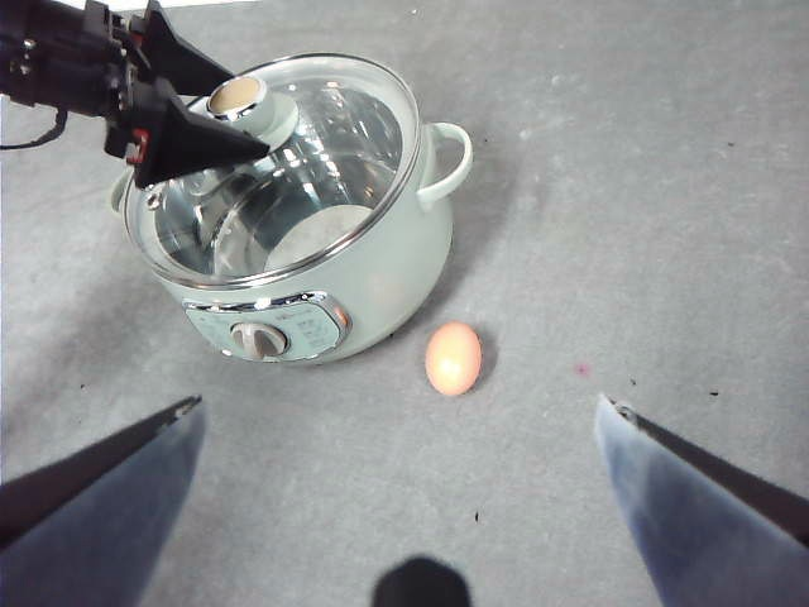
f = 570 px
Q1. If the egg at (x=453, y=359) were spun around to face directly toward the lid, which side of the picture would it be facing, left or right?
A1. left

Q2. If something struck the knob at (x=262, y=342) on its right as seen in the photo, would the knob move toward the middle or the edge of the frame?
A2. the edge

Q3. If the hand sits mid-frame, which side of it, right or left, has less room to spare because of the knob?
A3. left

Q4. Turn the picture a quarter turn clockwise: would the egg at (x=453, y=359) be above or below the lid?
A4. below

